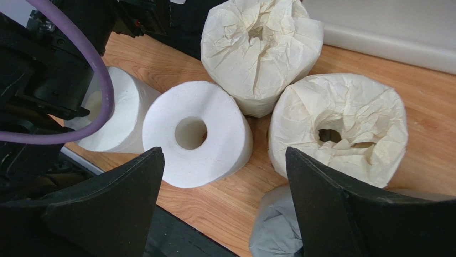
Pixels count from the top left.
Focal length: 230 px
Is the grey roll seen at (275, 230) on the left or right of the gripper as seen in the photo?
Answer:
Right.
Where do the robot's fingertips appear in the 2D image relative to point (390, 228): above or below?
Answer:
Above.
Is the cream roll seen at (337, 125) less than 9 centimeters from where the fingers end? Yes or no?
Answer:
No.
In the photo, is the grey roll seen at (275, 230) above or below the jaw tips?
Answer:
Below.
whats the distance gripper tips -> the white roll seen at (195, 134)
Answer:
12.9 centimeters.
